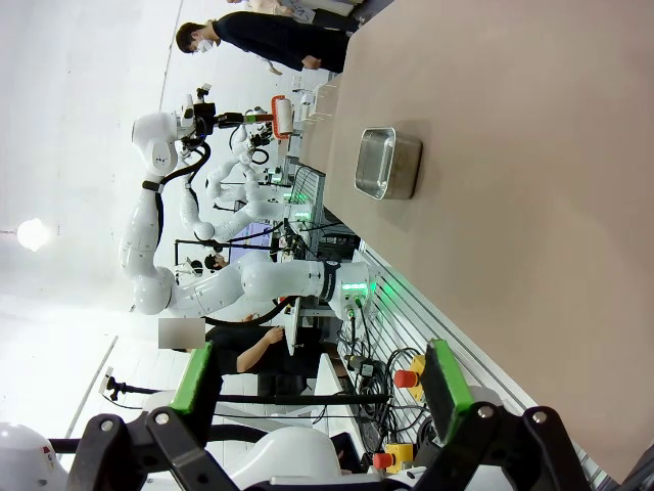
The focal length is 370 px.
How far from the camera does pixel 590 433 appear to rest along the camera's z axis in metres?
0.238

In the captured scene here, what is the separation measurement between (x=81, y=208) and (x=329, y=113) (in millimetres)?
3549

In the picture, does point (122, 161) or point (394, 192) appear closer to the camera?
point (394, 192)

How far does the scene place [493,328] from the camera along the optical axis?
397 millimetres

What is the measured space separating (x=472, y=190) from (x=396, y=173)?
0.166 m

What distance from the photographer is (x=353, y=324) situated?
1130mm

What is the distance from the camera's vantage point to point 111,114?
3643 millimetres

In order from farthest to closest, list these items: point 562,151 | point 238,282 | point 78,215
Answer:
point 78,215
point 238,282
point 562,151

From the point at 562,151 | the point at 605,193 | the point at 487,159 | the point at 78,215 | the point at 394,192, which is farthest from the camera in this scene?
the point at 78,215

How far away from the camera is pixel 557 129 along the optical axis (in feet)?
1.033

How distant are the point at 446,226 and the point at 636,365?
34.2 cm

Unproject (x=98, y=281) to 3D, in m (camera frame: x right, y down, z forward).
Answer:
(-2.974, 0.380, 4.151)

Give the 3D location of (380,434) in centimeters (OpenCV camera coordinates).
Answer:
(14.0, 48.7, 90.5)

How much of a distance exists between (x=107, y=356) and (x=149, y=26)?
3819 mm

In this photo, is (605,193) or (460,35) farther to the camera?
(460,35)

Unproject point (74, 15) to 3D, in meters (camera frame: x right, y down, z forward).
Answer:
(-3.190, -2.967, 3.144)

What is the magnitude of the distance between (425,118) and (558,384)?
472mm

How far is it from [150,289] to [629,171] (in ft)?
3.360

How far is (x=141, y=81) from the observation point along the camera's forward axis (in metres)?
3.622

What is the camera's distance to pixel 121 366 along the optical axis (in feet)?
11.045

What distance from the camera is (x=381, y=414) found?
935 millimetres

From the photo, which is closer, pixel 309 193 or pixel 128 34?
pixel 309 193

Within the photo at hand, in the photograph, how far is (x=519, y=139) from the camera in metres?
0.373
